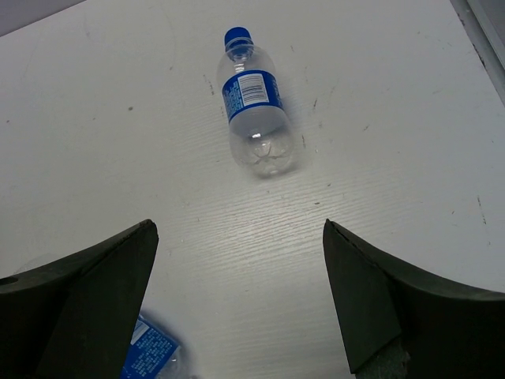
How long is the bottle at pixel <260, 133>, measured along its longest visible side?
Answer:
about 16.5 centimetres
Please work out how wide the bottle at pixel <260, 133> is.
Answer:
about 5.4 centimetres
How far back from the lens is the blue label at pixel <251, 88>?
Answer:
about 29.2 centimetres
